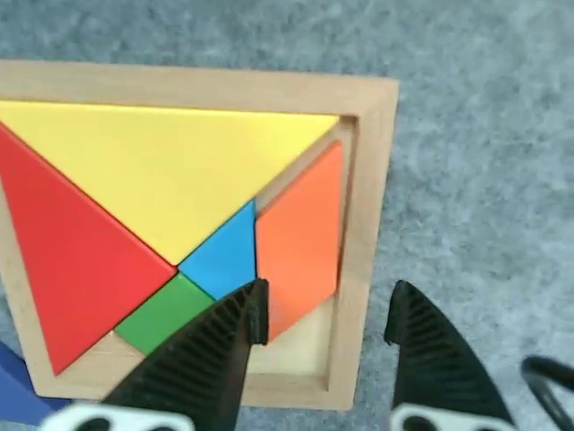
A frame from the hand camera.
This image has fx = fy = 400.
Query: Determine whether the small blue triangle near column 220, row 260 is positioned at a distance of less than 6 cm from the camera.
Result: No
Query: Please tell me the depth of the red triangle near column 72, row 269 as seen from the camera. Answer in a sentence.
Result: The range from the camera to the red triangle near column 72, row 269 is 13.2 cm.
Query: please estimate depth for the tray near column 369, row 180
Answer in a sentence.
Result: Measured from the camera, the tray near column 369, row 180 is 11.9 cm away.
